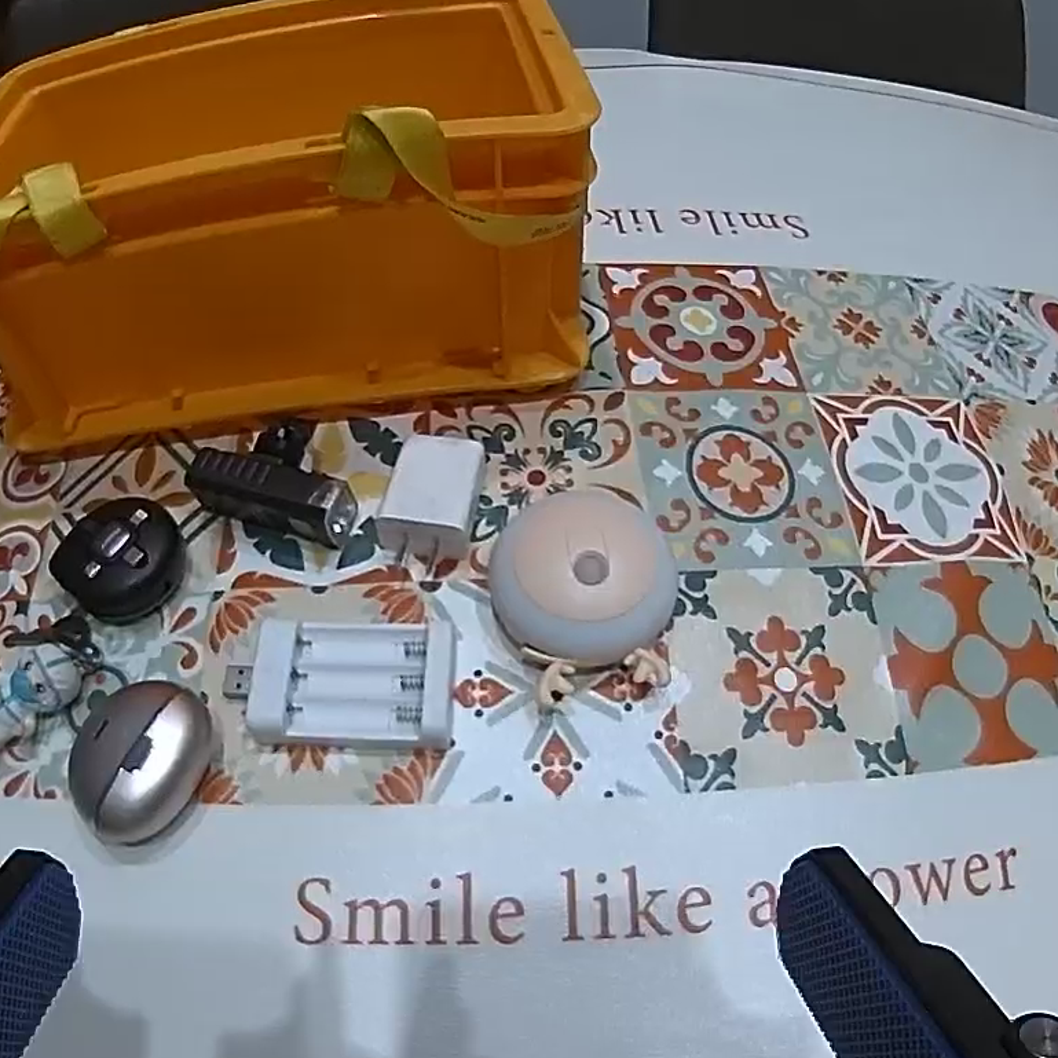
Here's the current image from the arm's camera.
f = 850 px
> Tell me whether the silver mouse needs to go down or up in the image to reach the white adapter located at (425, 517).
up
> Which way along the image's horizontal axis does the silver mouse need to go to meet the white adapter? Reply with left or right.
right
> In the camera view, which way is the white adapter from the orange crate located at (234, 293): left or right?
right
> For the orange crate located at (234, 293) to reach the white adapter, which vertical direction in the image does it need to move?
down
> Is the white adapter skinnier than 20 mm? (yes/no)
no
